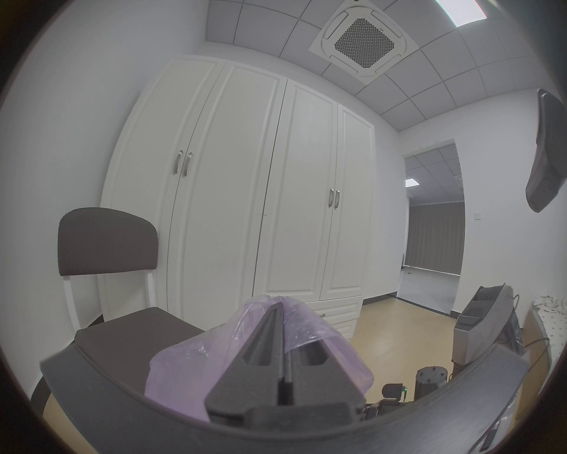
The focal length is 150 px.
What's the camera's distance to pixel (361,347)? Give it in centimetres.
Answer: 92.6 centimetres
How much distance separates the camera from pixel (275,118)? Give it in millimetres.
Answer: 721 millimetres
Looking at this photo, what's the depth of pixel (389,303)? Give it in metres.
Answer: 1.782 metres
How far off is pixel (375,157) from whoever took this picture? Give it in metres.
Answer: 1.010 metres
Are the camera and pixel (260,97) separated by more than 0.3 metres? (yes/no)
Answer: yes
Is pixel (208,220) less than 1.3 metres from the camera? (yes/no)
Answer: yes
